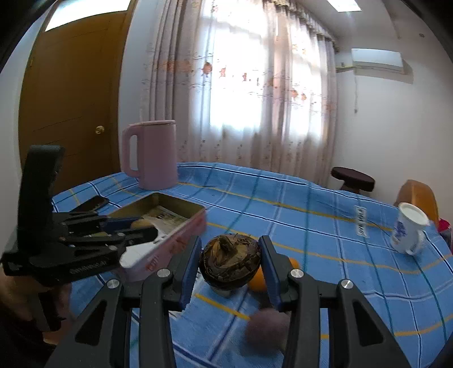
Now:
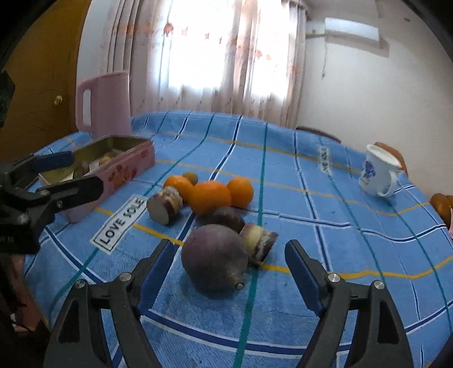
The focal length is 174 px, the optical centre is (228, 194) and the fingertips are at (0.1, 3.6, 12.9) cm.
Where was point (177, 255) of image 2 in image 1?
[236, 325]
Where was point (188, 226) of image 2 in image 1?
[244, 298]
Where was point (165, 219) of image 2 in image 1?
[225, 294]
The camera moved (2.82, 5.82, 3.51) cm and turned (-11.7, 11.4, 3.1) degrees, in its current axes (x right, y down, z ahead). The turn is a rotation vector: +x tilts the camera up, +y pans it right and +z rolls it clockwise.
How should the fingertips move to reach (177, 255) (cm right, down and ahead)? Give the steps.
In image 1: (236, 325)
Lens distortion: too large to triangulate
Depth ≈ 14.8 cm
Right of the camera ≈ -4.7 cm
Down from the camera ≈ 5.6 cm
Offset = (right, down, depth) - fingertips = (-4.7, 5.6, 14.8) - (0.1, 3.6, 12.9) = (-4.8, 2.0, 1.9) cm
Between the fingers? no
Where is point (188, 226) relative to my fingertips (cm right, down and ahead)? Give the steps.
In image 1: (244, 298)
Lens distortion: too large to triangulate
Depth ≈ 18.3 cm
Right of the camera = (x - centre x) × depth / focal length = (188 - 228) × 18.3 / 174 = -4.2 cm
Down from the camera = (y - centre y) × depth / focal length = (226 - 194) × 18.3 / 174 = 3.4 cm
Offset = (right, down, depth) - fingertips = (-4.2, 3.4, 18.3) - (0.1, 3.6, 12.9) = (-4.3, -0.2, 5.4) cm
Between the fingers? no
